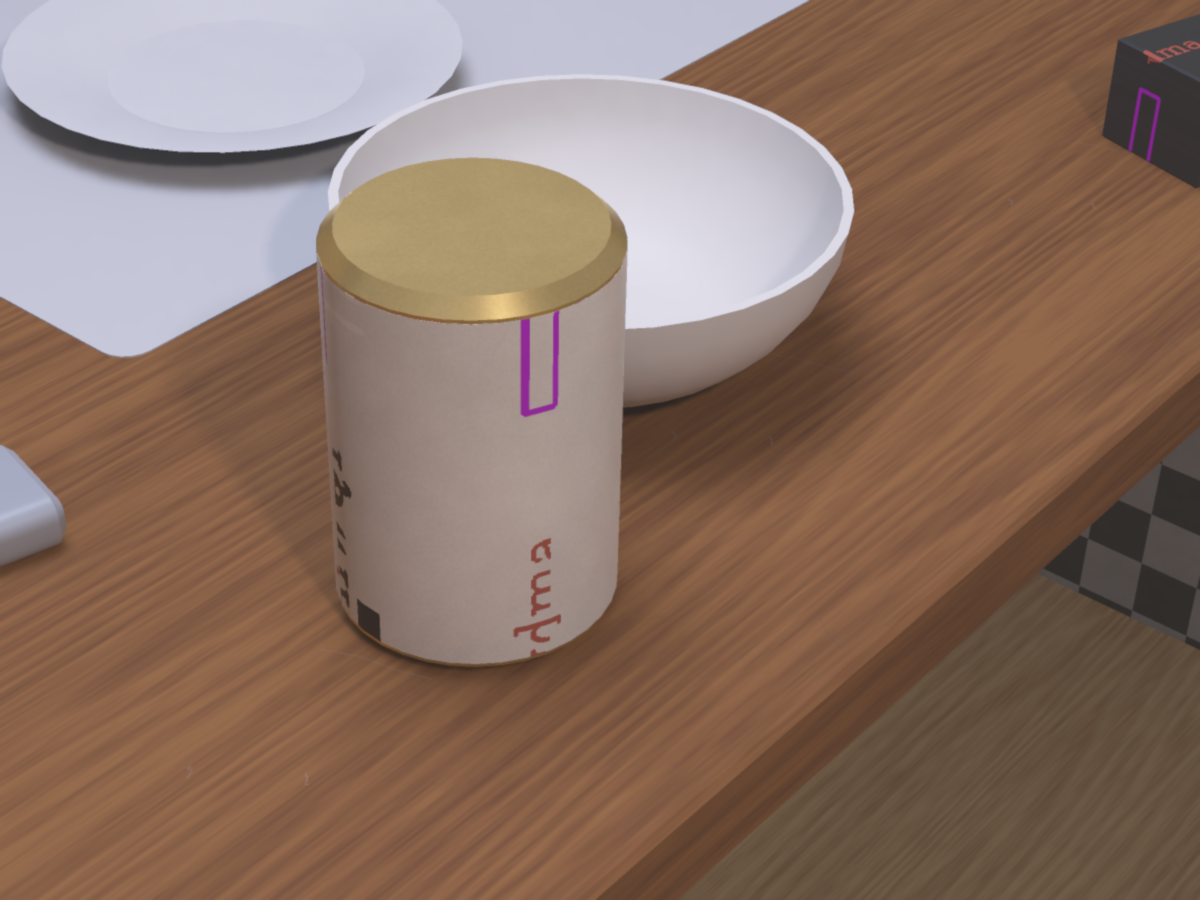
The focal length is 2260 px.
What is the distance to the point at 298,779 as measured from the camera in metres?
0.538

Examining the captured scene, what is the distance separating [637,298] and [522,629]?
17.9 cm

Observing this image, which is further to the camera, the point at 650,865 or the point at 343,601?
the point at 343,601

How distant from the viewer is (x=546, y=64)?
2.808 feet

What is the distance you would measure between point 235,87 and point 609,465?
1.081 ft

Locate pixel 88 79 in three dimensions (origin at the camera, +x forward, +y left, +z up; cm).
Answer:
(82.1, 18.6, 13.5)

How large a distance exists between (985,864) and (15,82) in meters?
1.178

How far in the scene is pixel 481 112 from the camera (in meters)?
0.725

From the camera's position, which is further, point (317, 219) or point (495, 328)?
point (317, 219)

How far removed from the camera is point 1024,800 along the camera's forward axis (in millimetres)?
1821

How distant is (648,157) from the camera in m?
0.735

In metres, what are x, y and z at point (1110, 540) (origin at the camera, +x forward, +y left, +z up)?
(1.990, -0.449, -0.080)

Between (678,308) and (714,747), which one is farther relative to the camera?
(678,308)

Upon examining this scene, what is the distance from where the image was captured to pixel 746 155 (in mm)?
719

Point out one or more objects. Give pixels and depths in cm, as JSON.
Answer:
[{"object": "plate", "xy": [228, 68], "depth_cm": 83.8}]

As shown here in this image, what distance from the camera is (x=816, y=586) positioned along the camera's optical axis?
602mm

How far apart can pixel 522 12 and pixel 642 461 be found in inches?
12.05

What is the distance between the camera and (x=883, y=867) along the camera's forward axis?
1.757 m
